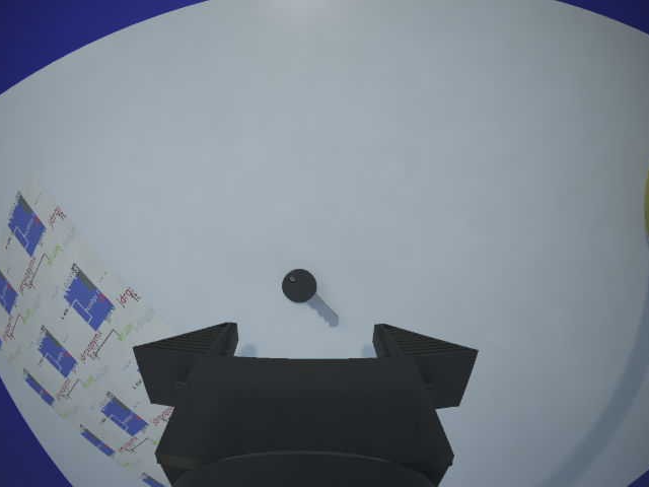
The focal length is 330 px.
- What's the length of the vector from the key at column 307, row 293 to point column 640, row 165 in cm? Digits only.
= 31.1
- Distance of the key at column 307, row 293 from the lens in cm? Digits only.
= 19.7
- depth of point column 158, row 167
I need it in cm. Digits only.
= 17.8
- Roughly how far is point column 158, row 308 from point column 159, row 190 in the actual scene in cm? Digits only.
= 8.1
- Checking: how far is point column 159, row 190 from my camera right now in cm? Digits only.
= 18.1
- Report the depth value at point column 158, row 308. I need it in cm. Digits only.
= 20.0
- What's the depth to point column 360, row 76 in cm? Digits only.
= 17.0
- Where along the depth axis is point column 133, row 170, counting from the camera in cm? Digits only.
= 17.7
